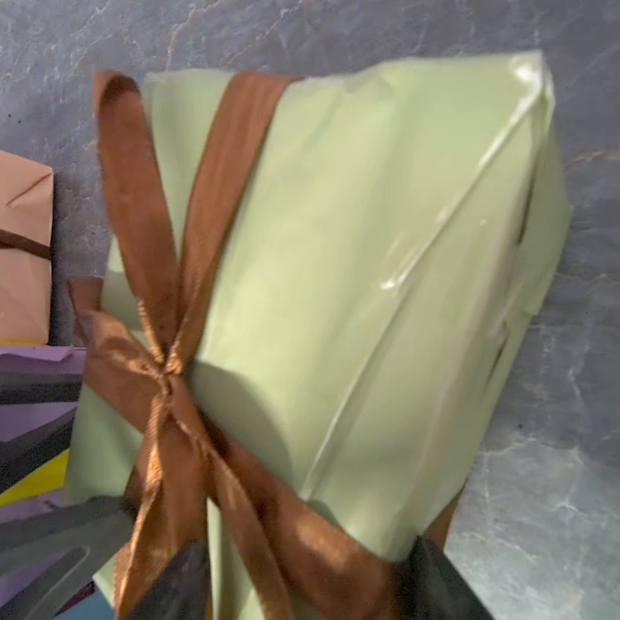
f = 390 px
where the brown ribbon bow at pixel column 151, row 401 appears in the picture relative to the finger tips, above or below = above
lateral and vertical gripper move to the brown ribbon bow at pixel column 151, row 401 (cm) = 4.4 left, 2.4 up
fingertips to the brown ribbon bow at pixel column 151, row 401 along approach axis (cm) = 2.9
